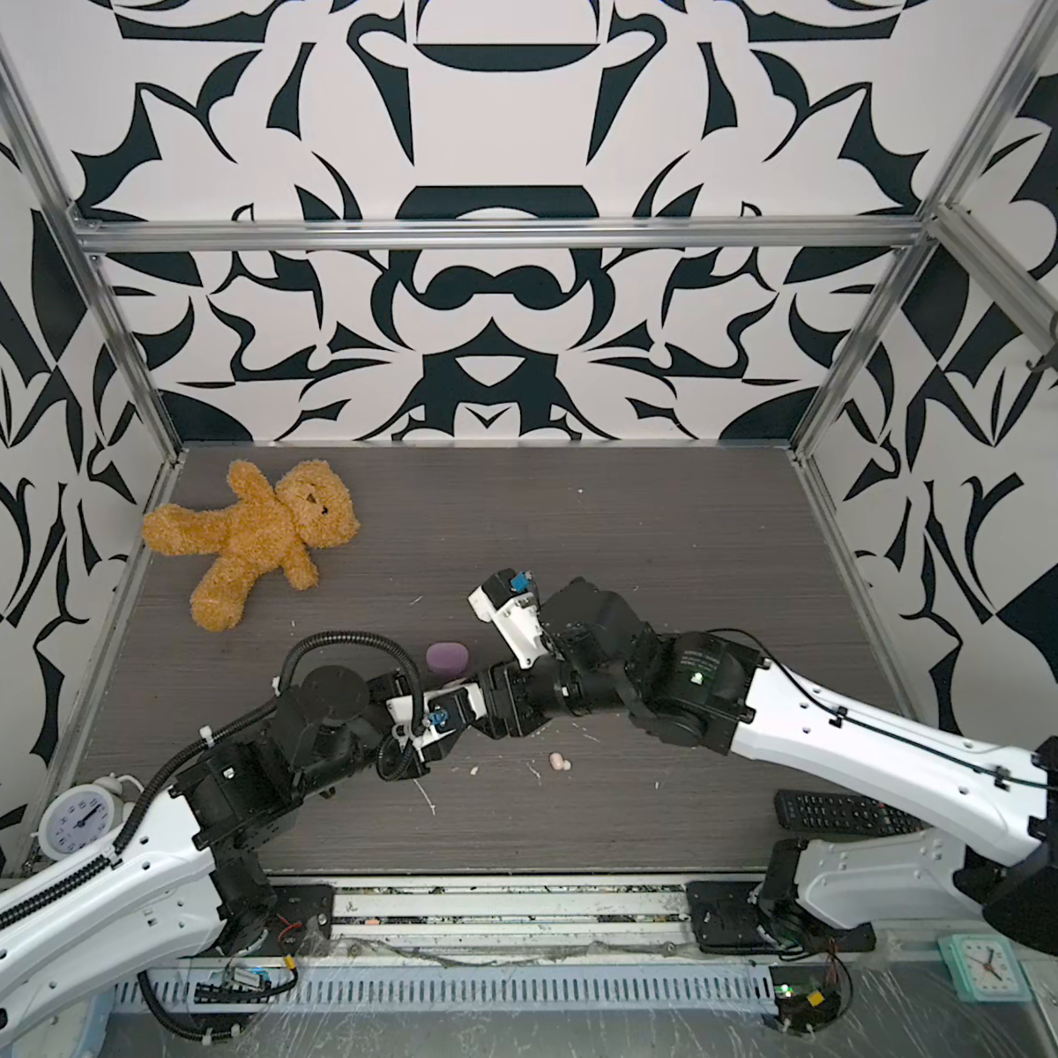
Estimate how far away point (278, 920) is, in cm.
74.8
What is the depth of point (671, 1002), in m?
0.711
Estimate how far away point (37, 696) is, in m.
0.909
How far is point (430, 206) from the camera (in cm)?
94.6
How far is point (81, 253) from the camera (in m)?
0.956
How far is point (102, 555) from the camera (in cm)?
106.4
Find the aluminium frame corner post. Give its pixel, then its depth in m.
(920, 250), 0.960 m
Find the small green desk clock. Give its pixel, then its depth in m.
(981, 968), 0.711 m
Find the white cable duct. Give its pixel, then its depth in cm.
(438, 986), 71.7 cm
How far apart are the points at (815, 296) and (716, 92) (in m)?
0.379
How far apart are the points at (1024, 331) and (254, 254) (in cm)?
99.7
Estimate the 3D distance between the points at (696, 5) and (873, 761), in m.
0.812
